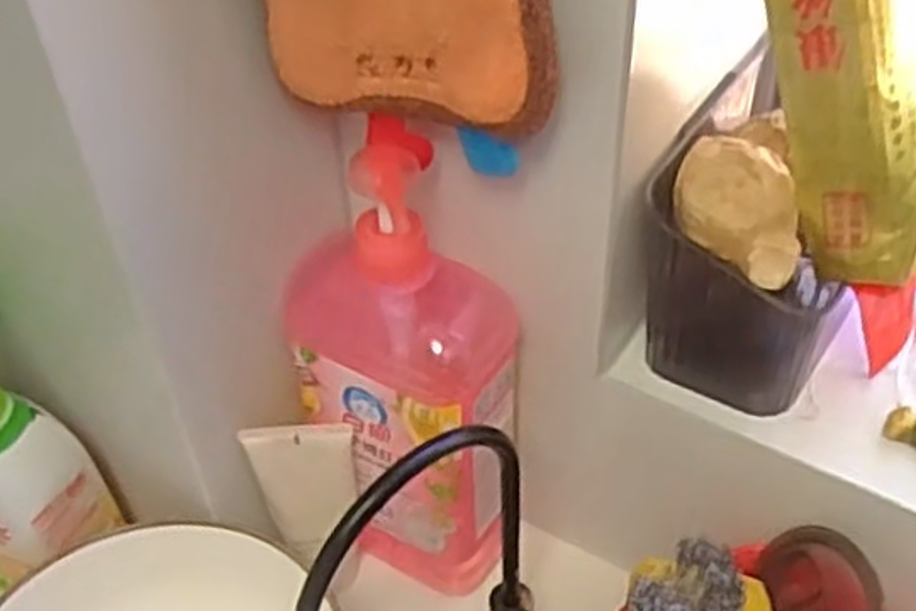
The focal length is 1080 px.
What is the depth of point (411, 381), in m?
0.55
